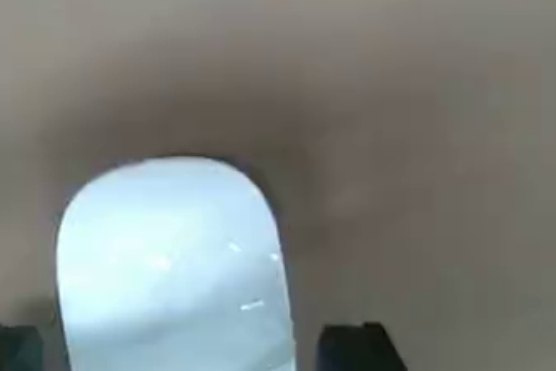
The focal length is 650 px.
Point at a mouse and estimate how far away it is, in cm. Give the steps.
Position in the image: (175, 306)
Edge pixels: (68, 358), (292, 326)
Apparent size = sqrt((292 - 68)**2 + (358 - 326)**2) = 226 px
Real size ~ 5.6 cm
Depth = focal length * real size / apparent size = 650 * 5.6 / 226 = 16.1 cm
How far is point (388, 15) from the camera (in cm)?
16.2
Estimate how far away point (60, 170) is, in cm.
17.4
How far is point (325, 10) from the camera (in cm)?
16.2
